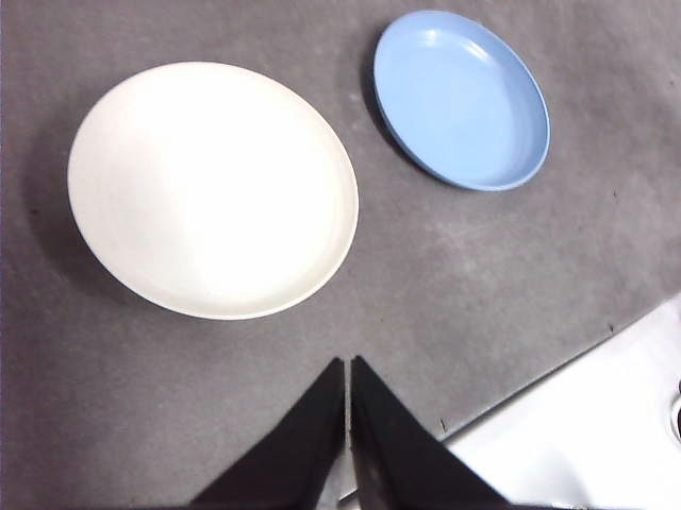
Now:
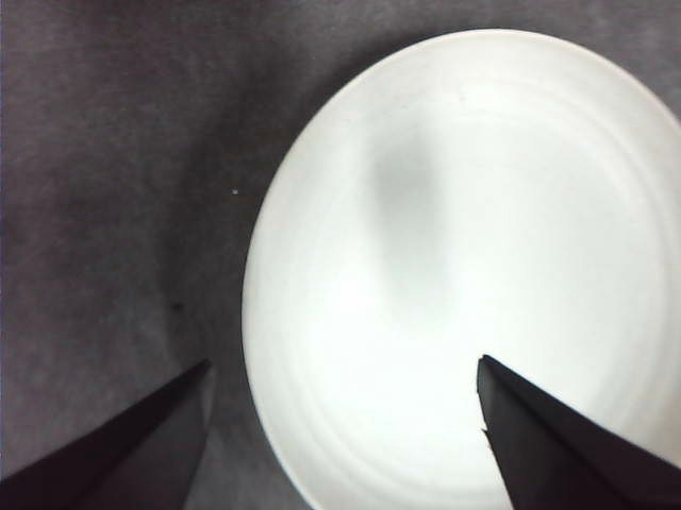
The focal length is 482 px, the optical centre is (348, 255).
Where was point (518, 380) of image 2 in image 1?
on the gripper
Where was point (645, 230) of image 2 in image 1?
[309, 159]
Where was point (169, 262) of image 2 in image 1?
[28, 189]
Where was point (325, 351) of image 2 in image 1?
[127, 225]
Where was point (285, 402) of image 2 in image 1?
[102, 240]
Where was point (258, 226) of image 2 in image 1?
[74, 152]
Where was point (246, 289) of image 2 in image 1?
[71, 181]
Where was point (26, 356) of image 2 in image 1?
out of view
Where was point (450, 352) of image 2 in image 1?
[206, 224]
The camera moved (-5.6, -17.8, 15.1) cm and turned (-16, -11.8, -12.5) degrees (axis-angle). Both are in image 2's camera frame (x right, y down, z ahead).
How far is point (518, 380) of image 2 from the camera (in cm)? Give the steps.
In image 1: it moves with the camera, so can't triangulate
Estimated depth ~ 10.5 cm
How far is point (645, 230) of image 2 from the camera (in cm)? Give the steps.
In image 1: (309, 159)
Lens distortion: small
Corrected for the turn = (309, 159) rotated by (16, 11.8, 12.5) degrees = (450, 10)
Parallax in y = 10 - 230 = -220 px
Pixels from centre = 10 - 255 = -245 px
Depth = (focal length * move down - pixels from centre * move ahead) / parallax = (482 * (-17.8) - (-245) * 15.1) / (-220) = (-8579.6 - (-3699.5)) / (-220) = -4880.1 / (-220) = 22.2 cm
